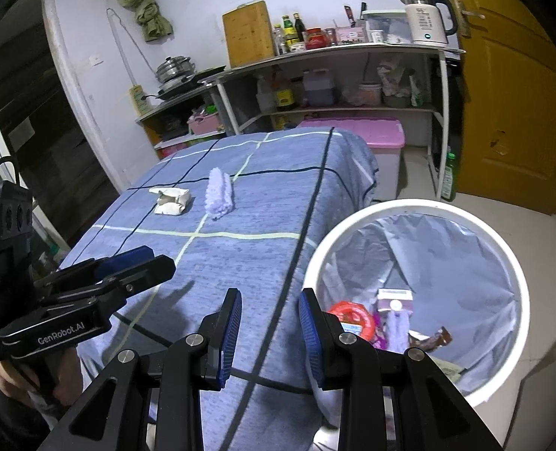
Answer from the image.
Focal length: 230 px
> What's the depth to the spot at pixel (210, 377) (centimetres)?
6.0cm
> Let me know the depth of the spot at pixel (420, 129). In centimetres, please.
110.4cm
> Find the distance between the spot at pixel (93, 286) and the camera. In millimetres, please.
102mm
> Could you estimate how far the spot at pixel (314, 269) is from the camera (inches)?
8.6in
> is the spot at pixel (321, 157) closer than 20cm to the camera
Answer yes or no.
no
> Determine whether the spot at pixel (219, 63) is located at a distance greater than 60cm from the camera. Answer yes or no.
yes
